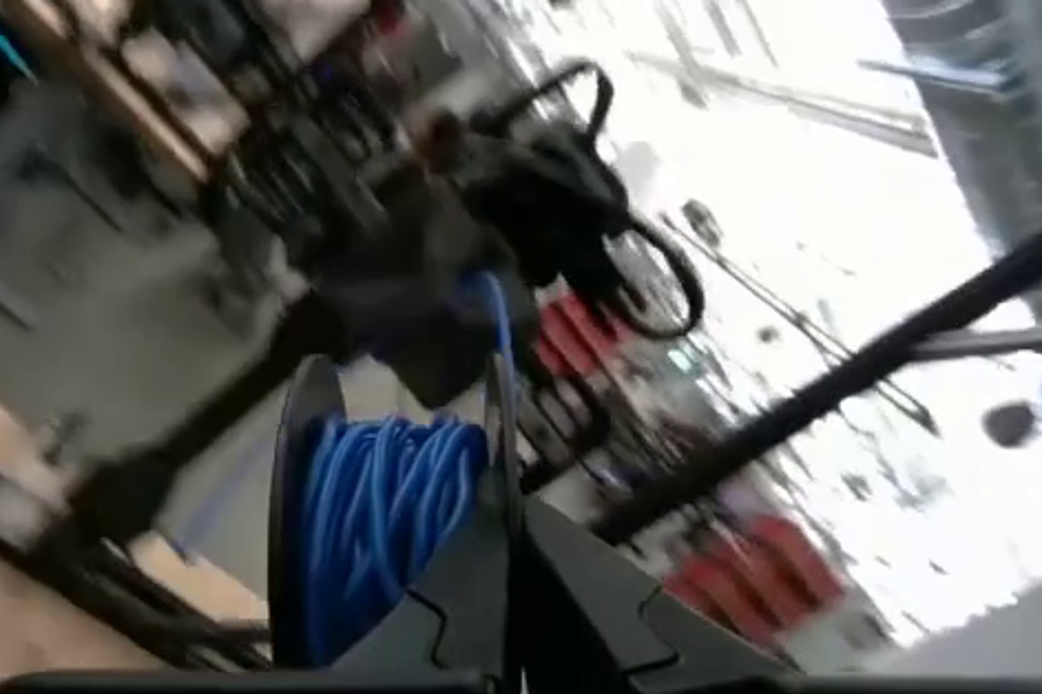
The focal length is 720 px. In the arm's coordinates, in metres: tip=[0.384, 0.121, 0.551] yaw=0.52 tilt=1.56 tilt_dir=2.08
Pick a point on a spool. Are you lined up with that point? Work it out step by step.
Spool: pixel (386, 513)
Where the gripper would land, going straight down: below the picture
Gap right in the picture ~ -0.011 m
Gap up in the picture ~ 0.005 m
Picture right, in the arm's axes = (cos(yaw), sin(yaw)) = (cos(0.52), sin(0.52)) = (0.868, 0.497)
Picture up, in the arm's axes = (-sin(yaw), cos(yaw)) = (-0.497, 0.868)
Move = gap right * picture right + gap up * picture up = -0.011 * (0.868, 0.497) + 0.005 * (-0.497, 0.868) = (-0.012, -0.001) m
Goal = tip + move = (0.384, 0.121) + (-0.012, -0.001) = (0.372, 0.120) m
Length of the move = sqrt((-0.012)**2 + (-0.001)**2) = 0.012 m
Lined up (within 0.02 m)? 0.012 < 0.02, so yes
